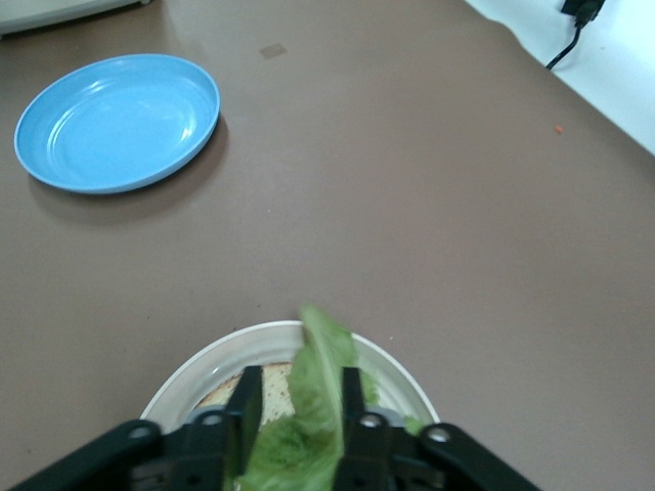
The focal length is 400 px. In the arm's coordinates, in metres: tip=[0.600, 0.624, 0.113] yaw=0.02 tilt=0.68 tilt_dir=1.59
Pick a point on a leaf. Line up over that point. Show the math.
Leaf: pixel (318, 384)
Going straight down, the gripper lands at: (312, 423)
Offset right in the image ≈ 0.004 m
Offset up in the image ≈ 0.022 m
Image right, in the arm's axes = (cos(yaw), sin(yaw)) = (cos(0.02), sin(0.02)) = (1.000, 0.020)
Image up, in the arm's axes = (-sin(yaw), cos(yaw)) = (-0.020, 1.000)
Move = offset right × image right + offset up × image up = 0.004 × (1.000, 0.020) + 0.022 × (-0.020, 1.000) = (0.004, 0.022) m
Target = tip + move = (0.600, 0.624) + (0.004, 0.022) = (0.604, 0.646) m
Distance to move = √(0.004² + 0.022²) = 0.022 m
Lined up before moving (within 0.02 m)? 0.022 ≥ 0.02, so no
